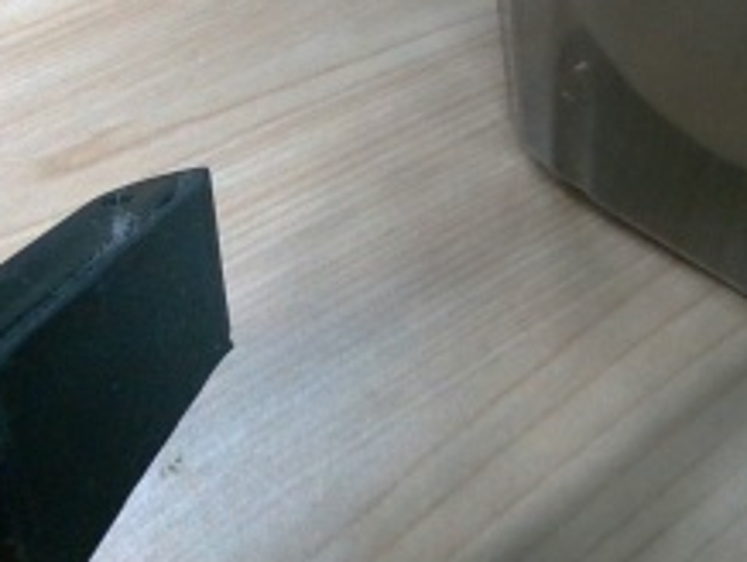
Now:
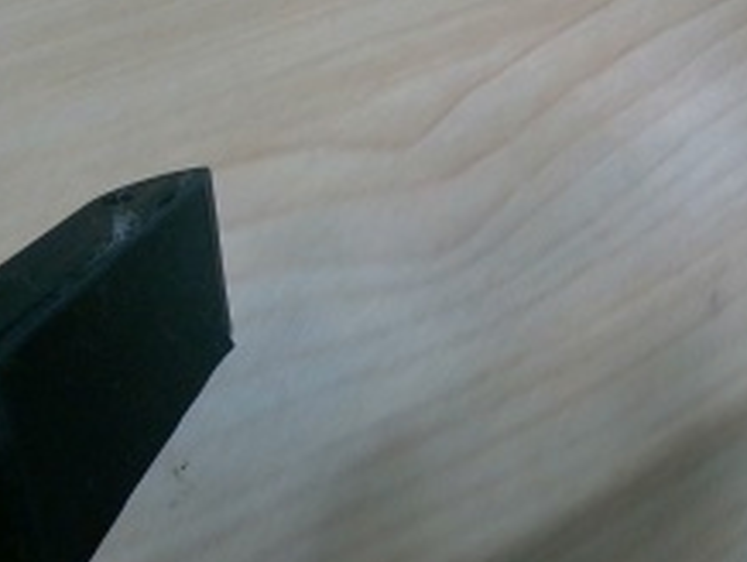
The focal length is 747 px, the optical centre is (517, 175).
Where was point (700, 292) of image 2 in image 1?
out of view
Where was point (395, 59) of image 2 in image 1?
out of view
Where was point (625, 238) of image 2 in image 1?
out of view
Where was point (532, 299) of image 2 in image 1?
out of view
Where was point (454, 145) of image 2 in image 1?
out of view
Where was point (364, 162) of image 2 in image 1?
out of view
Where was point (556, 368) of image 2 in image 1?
out of view
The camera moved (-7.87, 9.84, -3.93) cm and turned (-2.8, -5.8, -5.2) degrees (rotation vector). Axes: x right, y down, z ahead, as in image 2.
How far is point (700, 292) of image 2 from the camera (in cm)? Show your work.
Match in image 1: out of view, so can't triangulate
Depth by eye: about 13.6 cm
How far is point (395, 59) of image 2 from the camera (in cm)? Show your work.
Match in image 1: out of view, so can't triangulate
Depth by eye: about 16.3 cm
